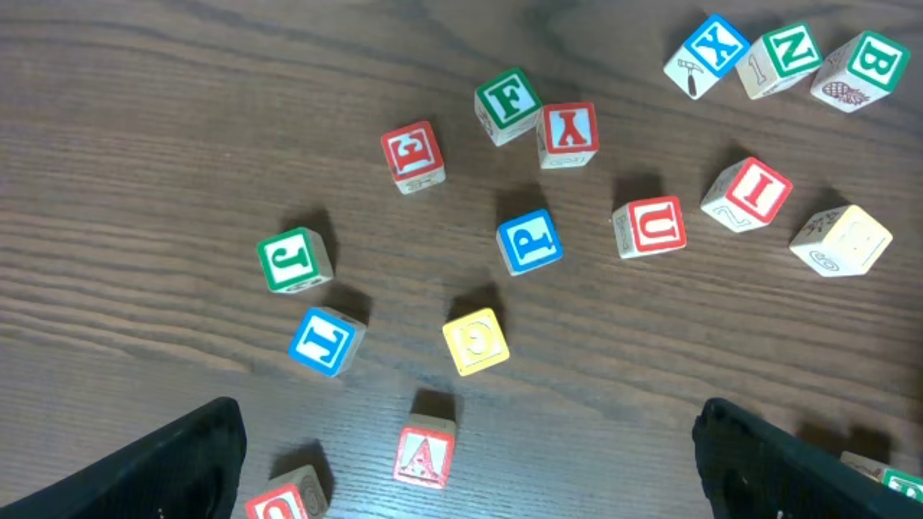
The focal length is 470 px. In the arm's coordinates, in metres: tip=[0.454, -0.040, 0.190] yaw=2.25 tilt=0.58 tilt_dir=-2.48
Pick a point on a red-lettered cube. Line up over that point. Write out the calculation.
Red-lettered cube: pixel (408, 143)
Spot straight below the gripper: (458, 356)
Gap right in the picture ≈ -0.029 m
Gap up in the picture ≈ 0.121 m
Picture right, in the arm's axes = (cos(yaw), sin(yaw)) = (cos(2.25), sin(2.25)) = (-0.628, 0.778)
Picture up, in the arm's axes = (-sin(yaw), cos(yaw)) = (-0.778, -0.628)
Move = gap right × picture right + gap up × picture up = -0.029 × (-0.628, 0.778) + 0.121 × (-0.778, -0.628) = (-0.076, -0.099) m
Target = tip + move = (0.454, -0.040) + (-0.076, -0.099) = (0.378, -0.139) m
Length of the move = √((-0.076)² + (-0.099)²) = 0.125 m
Lined up to begin with (within 0.02 m)? 0.125 ≥ 0.02, so no
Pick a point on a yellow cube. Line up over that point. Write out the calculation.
Yellow cube: pixel (472, 332)
Spot straight below the gripper: (458, 356)
Gap right in the picture ≈ 0.008 m
Gap up in the picture ≈ 0.013 m
Picture right, in the arm's axes = (cos(yaw), sin(yaw)) = (cos(2.25), sin(2.25)) = (-0.628, 0.778)
Picture up, in the arm's axes = (-sin(yaw), cos(yaw)) = (-0.778, -0.628)
Move = gap right × picture right + gap up × picture up = 0.008 × (-0.628, 0.778) + 0.013 × (-0.778, -0.628) = (-0.015, -0.002) m
Target = tip + move = (0.454, -0.040) + (-0.015, -0.002) = (0.439, -0.042) m
Length of the move = √((-0.015)² + (-0.002)²) = 0.015 m
Lined up to begin with (within 0.02 m)? 0.015 < 0.02, so yes
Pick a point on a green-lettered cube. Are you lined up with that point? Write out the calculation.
Green-lettered cube: pixel (293, 251)
Spot straight below the gripper: (458, 356)
Gap right in the picture ≈ -0.094 m
Gap up in the picture ≈ 0.058 m
Picture right, in the arm's axes = (cos(yaw), sin(yaw)) = (cos(2.25), sin(2.25)) = (-0.628, 0.778)
Picture up, in the arm's axes = (-sin(yaw), cos(yaw)) = (-0.778, -0.628)
Move = gap right × picture right + gap up × picture up = -0.094 × (-0.628, 0.778) + 0.058 × (-0.778, -0.628) = (0.014, -0.110) m
Target = tip + move = (0.454, -0.040) + (0.014, -0.110) = (0.468, -0.150) m
Length of the move = √(0.014² + (-0.110)²) = 0.111 m
Lined up (within 0.02 m)? 0.111 ≥ 0.02, so no
